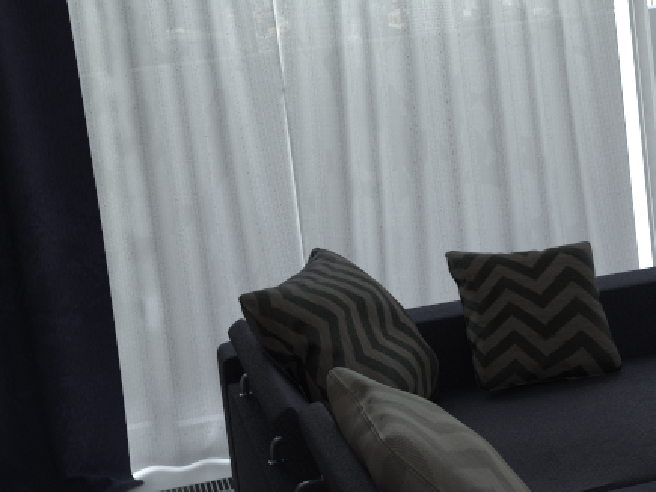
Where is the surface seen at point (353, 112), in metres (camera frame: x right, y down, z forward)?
(0.08, -0.42, 4.18)

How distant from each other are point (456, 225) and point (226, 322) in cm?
78

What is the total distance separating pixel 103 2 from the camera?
13.1 feet

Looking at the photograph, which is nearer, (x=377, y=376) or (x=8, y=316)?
(x=377, y=376)

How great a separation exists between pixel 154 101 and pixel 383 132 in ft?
2.37

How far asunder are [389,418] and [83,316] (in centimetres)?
196

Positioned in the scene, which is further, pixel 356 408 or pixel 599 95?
pixel 599 95

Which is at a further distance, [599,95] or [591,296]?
[599,95]

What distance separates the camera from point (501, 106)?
165 inches

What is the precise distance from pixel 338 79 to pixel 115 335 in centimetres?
102

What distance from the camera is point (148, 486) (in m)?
4.13

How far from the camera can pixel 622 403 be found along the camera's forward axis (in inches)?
128

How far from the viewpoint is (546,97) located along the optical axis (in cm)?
428

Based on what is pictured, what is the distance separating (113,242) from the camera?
4087 millimetres

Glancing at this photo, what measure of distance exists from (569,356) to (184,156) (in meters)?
1.34

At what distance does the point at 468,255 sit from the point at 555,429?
65 cm

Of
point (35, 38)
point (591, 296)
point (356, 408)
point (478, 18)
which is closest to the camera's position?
point (356, 408)

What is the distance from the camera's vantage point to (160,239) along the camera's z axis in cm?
407

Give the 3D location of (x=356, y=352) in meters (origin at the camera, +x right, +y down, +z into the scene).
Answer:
(0.07, 0.25, 3.16)

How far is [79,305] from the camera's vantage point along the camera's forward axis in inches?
159

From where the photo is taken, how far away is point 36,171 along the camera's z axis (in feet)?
12.9

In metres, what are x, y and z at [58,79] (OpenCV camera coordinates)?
(-0.78, -0.49, 3.91)

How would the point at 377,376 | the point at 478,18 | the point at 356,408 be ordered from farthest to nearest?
the point at 478,18 > the point at 377,376 > the point at 356,408
